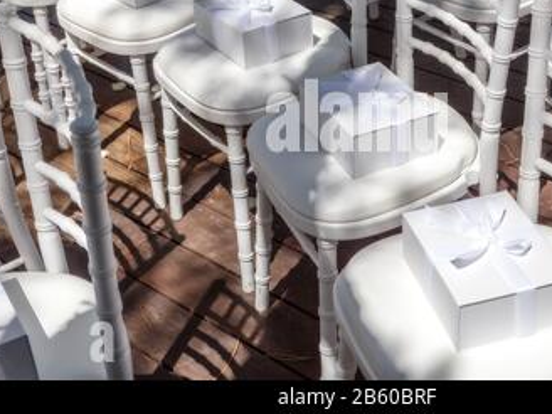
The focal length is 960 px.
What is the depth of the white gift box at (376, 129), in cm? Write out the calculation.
Edge pixels: (317, 120), (447, 120)
Physical span ≈ 23.4 cm
Apparent span = 447 - 317 = 130 px
Depth = focal length * physical span / apparent span = 960 * 23.4 / 130 = 172.8 cm
